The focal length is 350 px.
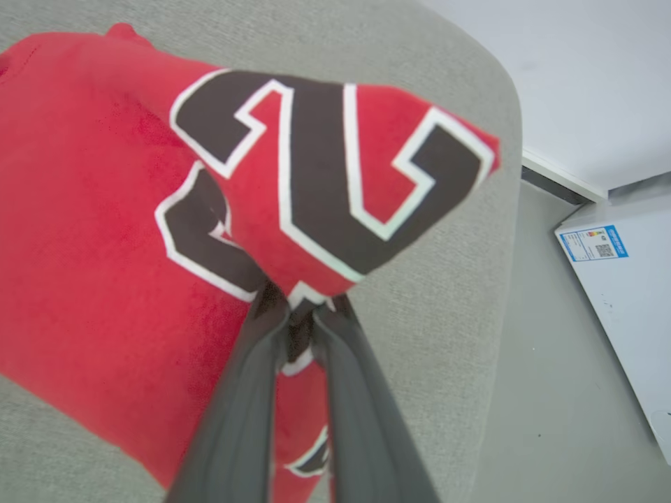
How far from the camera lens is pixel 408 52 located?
28.7cm

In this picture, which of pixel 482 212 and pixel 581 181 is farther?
pixel 581 181

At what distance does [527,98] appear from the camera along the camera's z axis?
1.949ft

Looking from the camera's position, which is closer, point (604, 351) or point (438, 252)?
point (438, 252)

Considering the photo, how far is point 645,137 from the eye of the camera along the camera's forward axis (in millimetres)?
644

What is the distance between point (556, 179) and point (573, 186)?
6.1cm

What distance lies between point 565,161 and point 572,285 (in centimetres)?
57.5

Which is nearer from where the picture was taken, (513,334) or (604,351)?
(513,334)

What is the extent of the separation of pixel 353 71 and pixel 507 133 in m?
0.163

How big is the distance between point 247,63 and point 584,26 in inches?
19.25

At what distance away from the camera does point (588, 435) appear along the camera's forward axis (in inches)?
43.94

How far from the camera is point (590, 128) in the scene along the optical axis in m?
0.648

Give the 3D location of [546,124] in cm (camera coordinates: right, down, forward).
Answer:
(38.3, -23.3, 65.4)

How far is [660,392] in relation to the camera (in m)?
1.145

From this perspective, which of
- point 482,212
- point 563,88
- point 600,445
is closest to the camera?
point 482,212

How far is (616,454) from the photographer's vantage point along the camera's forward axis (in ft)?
3.778

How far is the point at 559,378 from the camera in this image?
3.594 ft

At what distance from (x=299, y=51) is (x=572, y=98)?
1.790 ft

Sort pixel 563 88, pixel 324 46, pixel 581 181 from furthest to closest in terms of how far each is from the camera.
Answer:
pixel 581 181, pixel 563 88, pixel 324 46

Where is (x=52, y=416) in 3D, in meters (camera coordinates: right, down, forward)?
(-0.142, 0.084, 0.154)

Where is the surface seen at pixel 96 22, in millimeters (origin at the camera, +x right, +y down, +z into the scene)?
(-143, -138, 183)

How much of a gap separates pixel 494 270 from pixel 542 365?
0.988 meters

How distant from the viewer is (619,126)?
24.85 inches
